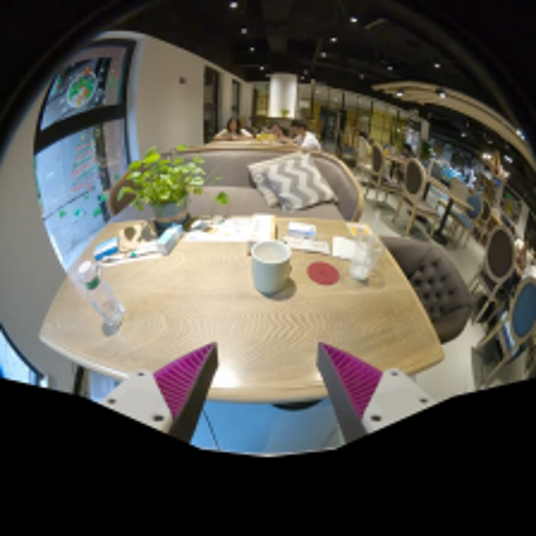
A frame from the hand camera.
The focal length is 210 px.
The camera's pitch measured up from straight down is 48 degrees.
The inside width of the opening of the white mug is 7.7 centimetres.
